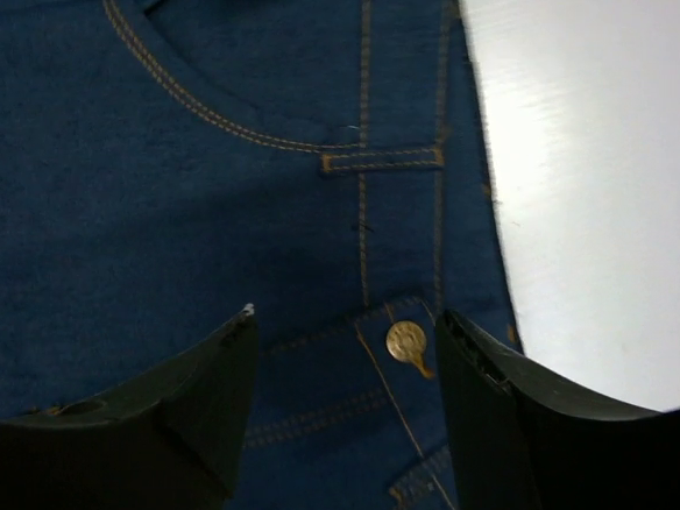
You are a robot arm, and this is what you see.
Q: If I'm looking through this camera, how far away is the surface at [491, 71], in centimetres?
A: around 21.3 cm
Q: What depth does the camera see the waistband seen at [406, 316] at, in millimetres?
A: around 231 mm
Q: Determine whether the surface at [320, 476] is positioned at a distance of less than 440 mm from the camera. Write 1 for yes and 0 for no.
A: 1
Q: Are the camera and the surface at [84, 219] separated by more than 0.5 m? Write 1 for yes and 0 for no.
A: 0
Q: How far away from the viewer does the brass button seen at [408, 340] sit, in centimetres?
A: around 23.1 cm
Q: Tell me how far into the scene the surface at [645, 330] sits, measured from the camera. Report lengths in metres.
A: around 0.225 m
